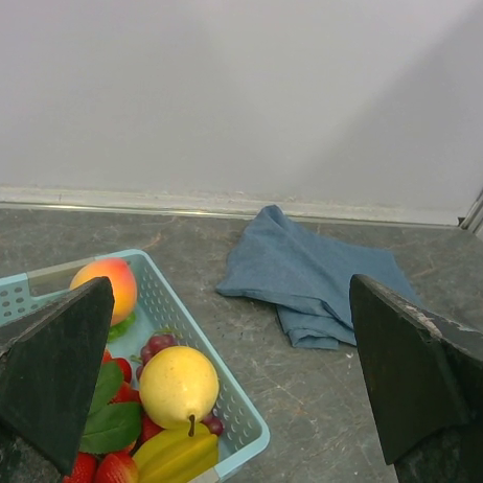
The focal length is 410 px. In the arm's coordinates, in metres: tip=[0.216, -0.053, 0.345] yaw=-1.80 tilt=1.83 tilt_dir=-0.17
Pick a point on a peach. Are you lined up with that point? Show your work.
Peach: pixel (116, 269)
Going straight down, the gripper lands: below the picture
Gap right in the picture ≈ -0.087 m
Gap up in the picture ≈ 0.244 m
Picture right, in the arm's axes = (cos(yaw), sin(yaw)) = (cos(-1.80), sin(-1.80)) = (-0.227, -0.974)
Picture up, in the arm's axes = (-sin(yaw), cos(yaw)) = (0.974, -0.227)
Move = gap right · picture right + gap up · picture up = -0.087 · (-0.227, -0.974) + 0.244 · (0.974, -0.227) = (0.257, 0.029) m
Goal = tip + move = (0.216, -0.053) + (0.257, 0.029) = (0.473, -0.024) m
Distance to move = √(0.257² + 0.029²) = 0.259 m
Lined up (within 0.02 m)? 0.259 ≥ 0.02, so no
